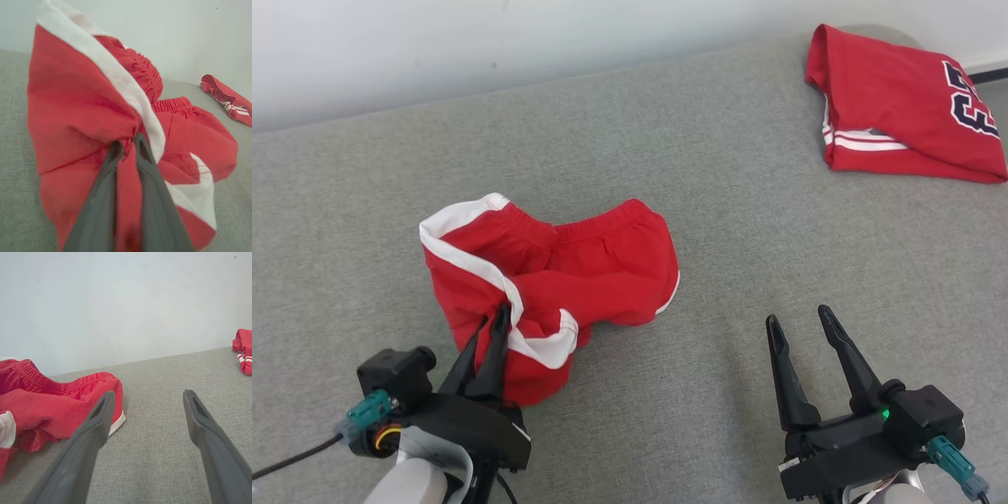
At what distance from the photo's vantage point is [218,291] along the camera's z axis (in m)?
0.490

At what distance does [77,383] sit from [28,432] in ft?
0.294

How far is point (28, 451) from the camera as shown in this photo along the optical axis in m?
0.233

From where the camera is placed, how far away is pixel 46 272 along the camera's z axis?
55.6 centimetres

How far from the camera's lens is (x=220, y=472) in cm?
5.6

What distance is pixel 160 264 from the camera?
493 mm

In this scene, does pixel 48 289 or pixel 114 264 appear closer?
pixel 114 264

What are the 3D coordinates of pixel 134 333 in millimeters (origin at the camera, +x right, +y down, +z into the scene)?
(29, -150, 589)

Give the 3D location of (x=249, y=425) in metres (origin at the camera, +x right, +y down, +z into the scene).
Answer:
(0.147, 0.056, 0.179)

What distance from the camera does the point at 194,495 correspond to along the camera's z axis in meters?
0.139

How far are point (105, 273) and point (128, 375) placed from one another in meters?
0.342

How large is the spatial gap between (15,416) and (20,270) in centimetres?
53.4

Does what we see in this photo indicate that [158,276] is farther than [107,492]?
Yes

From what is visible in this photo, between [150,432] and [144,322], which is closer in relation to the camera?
[150,432]

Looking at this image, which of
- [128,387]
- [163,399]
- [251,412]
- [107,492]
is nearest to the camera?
[107,492]

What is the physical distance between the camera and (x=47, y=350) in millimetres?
670

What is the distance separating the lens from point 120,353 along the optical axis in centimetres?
62.9

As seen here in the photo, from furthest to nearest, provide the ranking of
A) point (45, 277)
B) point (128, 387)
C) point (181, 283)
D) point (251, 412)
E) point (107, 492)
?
point (45, 277)
point (181, 283)
point (128, 387)
point (251, 412)
point (107, 492)

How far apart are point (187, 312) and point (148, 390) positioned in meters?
0.366

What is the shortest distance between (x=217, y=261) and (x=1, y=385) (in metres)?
0.579

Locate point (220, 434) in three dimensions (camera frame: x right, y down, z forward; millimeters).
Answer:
(41, 25, 68)

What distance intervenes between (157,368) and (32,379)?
0.226 metres

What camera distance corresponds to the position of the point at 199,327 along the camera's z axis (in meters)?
0.541
